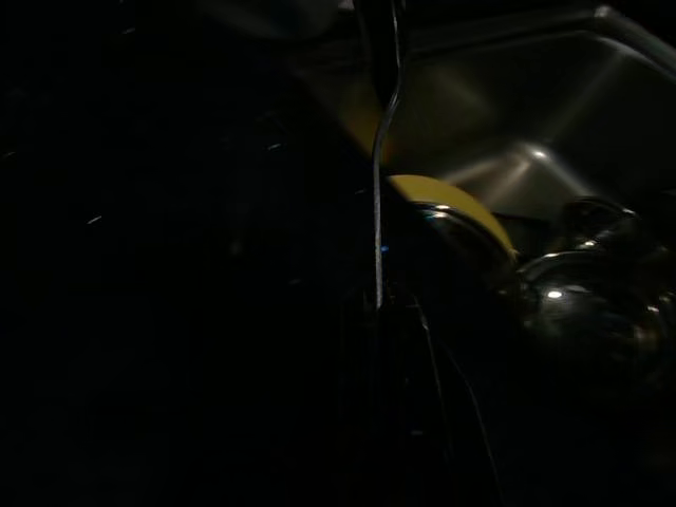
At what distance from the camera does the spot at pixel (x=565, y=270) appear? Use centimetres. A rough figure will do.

The spot at pixel (x=565, y=270) sits about 44 centimeters away.

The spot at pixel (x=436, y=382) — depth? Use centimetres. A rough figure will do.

Approximately 8 centimeters.

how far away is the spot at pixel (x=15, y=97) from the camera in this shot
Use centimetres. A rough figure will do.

Looks like 21 centimeters.

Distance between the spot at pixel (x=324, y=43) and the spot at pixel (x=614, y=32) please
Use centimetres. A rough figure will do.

Just about 42 centimeters.

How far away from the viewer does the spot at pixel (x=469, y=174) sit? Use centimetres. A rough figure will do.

56 centimeters.

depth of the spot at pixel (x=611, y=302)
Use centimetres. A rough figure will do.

The camera is 41 centimeters from the spot at pixel (x=611, y=302).

